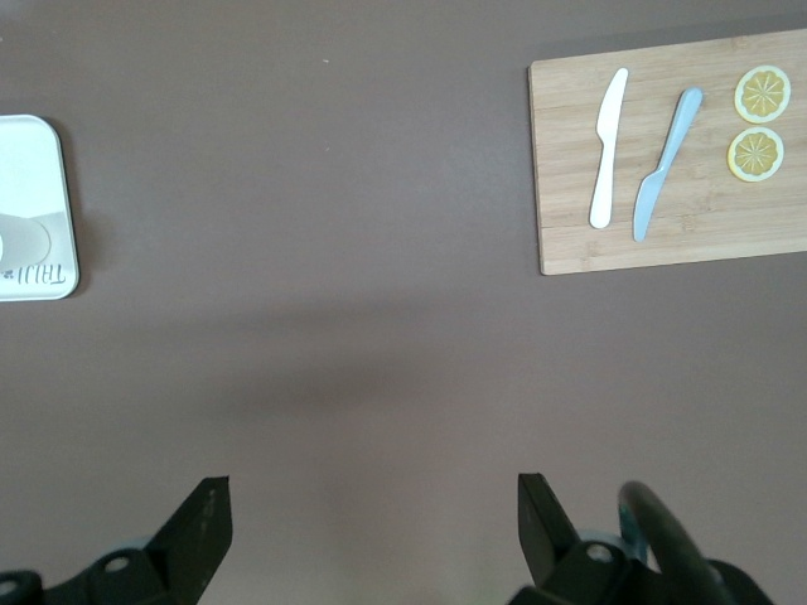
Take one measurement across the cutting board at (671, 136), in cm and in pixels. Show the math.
True size: about 23.5 cm
Opposite edges: (664, 47), (683, 261)
Size in pixels = sqrt((683 - 664)^2 + (261 - 47)^2) = 215 px
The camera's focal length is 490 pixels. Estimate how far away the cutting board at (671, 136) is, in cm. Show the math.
Depth = focal length * true size / size in pixels = 490 * 23.5 / 215 = 53.6 cm
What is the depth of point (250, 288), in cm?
60.0
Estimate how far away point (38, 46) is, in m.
0.566
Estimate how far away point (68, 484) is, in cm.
65.2
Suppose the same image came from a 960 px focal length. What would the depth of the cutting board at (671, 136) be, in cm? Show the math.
Depth = focal length * true size / size in pixels = 960 * 23.5 / 215 = 104.9 cm
